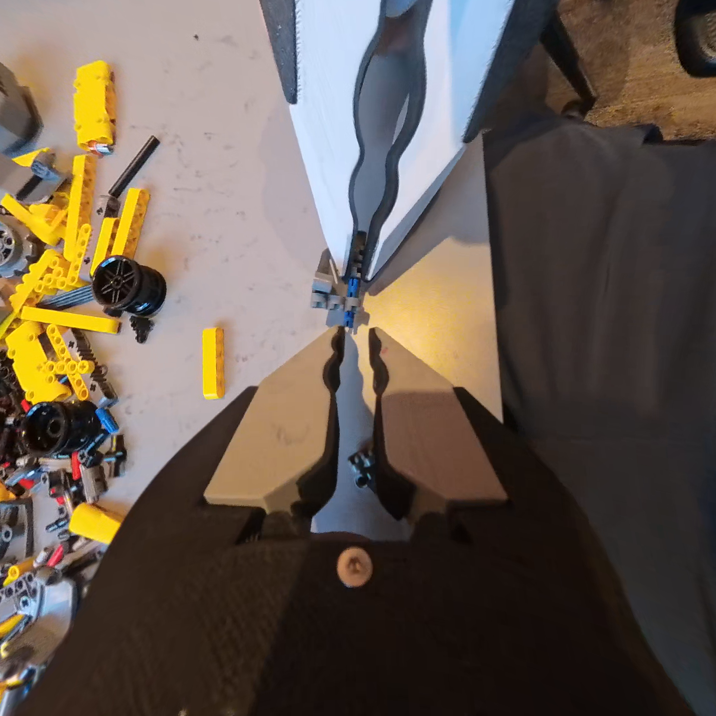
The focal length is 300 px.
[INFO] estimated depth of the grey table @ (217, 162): 19 cm
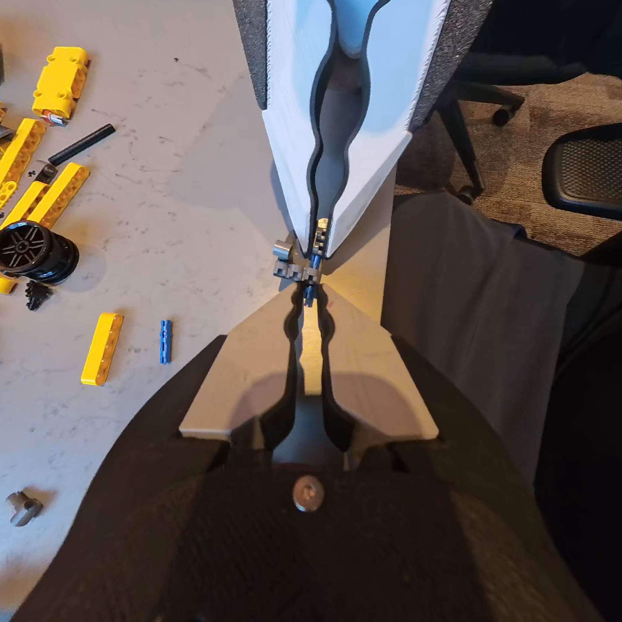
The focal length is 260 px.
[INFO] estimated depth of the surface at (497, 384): 21 cm
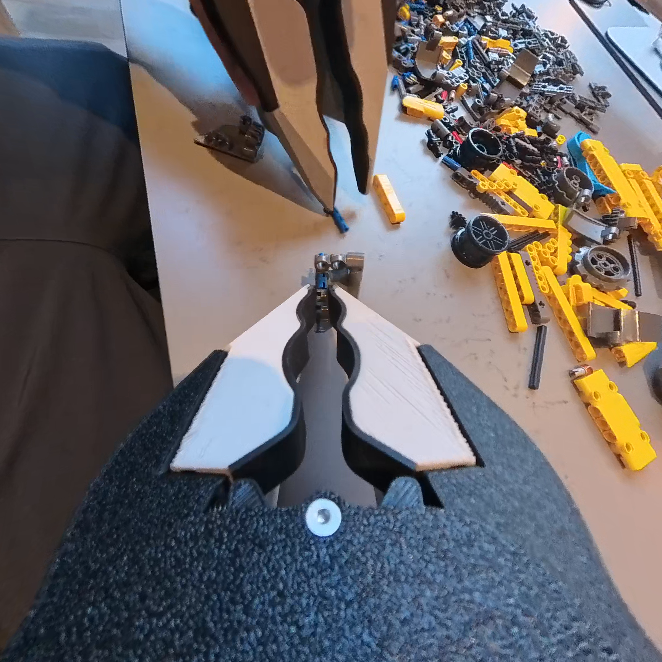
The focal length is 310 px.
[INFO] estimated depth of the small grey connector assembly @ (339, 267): 15 cm
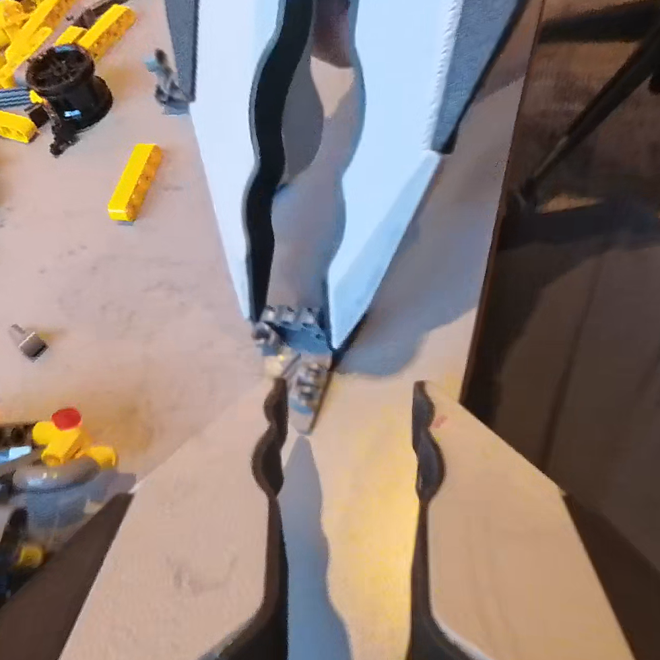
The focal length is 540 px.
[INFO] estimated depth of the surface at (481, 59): 14 cm
